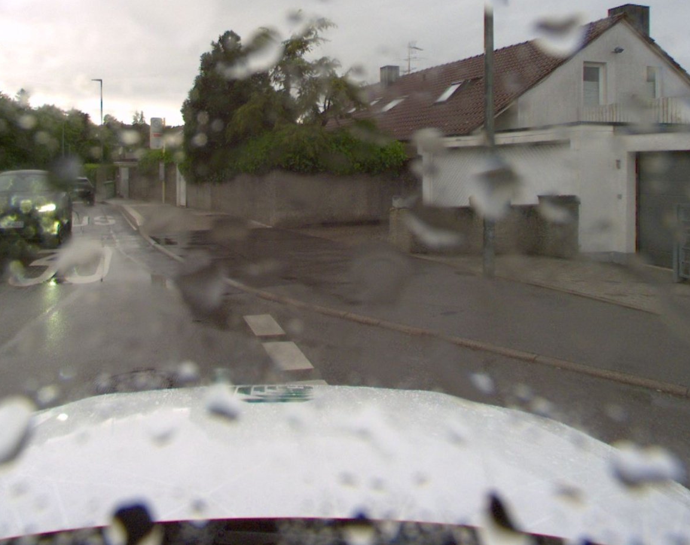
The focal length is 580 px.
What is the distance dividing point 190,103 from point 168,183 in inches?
302

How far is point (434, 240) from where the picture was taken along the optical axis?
36.6 ft

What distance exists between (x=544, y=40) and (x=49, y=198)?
18205mm

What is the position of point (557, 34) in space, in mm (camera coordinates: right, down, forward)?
(7609, -8517, 21153)

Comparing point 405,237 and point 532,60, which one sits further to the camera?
point 532,60

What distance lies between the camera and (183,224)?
1483cm

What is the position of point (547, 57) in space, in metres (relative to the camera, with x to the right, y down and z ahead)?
(6.57, -6.99, 19.28)

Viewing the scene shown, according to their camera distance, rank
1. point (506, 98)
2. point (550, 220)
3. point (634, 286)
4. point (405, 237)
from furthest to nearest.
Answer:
point (506, 98) > point (550, 220) > point (405, 237) > point (634, 286)

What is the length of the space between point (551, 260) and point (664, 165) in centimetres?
299

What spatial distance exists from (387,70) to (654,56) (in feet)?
44.2

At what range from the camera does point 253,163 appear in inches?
614

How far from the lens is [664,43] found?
19.6 m

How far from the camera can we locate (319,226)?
597 inches

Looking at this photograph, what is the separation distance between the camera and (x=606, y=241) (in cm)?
1242

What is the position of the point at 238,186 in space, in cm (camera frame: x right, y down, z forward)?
(-326, -255, 1719)

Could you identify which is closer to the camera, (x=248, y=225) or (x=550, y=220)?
(x=550, y=220)

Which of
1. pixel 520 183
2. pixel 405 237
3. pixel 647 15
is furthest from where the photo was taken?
pixel 647 15

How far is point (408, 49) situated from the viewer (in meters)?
31.5

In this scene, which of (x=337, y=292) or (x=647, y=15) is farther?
(x=647, y=15)

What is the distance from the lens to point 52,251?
11025mm

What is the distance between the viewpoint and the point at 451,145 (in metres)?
15.5

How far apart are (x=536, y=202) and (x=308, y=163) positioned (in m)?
5.43

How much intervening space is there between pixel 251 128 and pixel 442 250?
24.7ft
